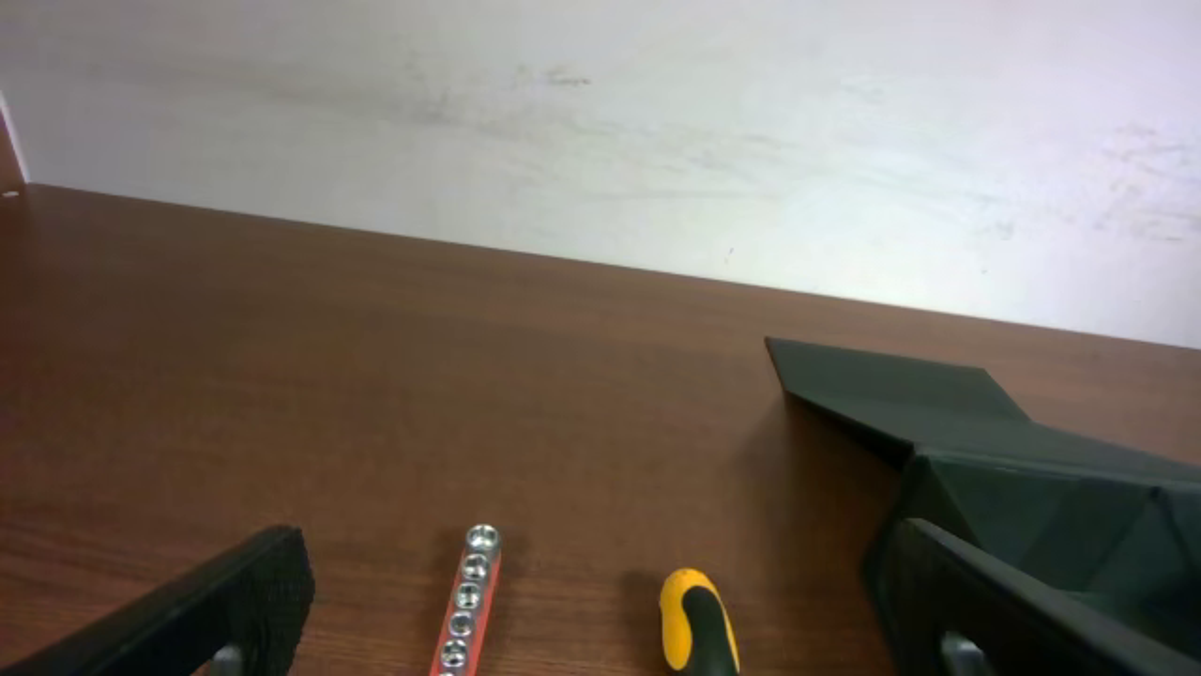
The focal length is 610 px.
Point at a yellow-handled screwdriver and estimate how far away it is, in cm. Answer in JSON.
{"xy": [699, 629], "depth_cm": 24.3}
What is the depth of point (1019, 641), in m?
0.067
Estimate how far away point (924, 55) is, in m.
0.535
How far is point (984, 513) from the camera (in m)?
0.294
